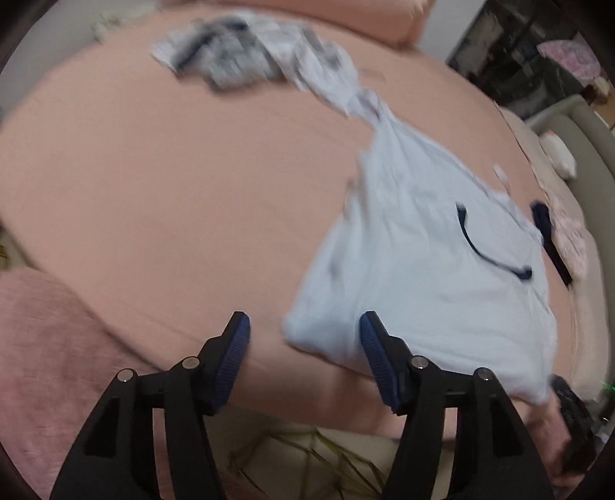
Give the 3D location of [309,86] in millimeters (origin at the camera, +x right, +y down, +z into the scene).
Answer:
(8, -223, 258)

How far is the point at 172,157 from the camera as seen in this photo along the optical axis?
16.9 centimetres

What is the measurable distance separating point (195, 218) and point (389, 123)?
0.819 ft

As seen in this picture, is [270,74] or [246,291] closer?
[246,291]

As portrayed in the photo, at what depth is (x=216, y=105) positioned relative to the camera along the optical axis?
0.681 feet

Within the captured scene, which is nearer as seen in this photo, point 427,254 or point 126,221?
point 126,221

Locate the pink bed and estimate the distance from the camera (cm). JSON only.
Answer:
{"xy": [172, 192], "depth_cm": 15.7}

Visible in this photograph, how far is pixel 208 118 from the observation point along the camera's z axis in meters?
0.196

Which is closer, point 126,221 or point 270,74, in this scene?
point 126,221

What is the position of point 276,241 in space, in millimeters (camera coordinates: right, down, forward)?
(-19, -9, 162)

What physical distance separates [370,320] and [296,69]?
320 millimetres

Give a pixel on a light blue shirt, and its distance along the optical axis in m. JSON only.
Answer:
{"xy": [422, 276], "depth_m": 0.181}

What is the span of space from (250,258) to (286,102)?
0.195 meters

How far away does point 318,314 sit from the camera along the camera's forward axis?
14.6cm

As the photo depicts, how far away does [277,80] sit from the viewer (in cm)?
25.4

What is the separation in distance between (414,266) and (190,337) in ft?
0.573

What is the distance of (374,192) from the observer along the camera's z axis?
199 mm

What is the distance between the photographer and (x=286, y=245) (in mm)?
162

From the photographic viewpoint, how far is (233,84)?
0.726 feet
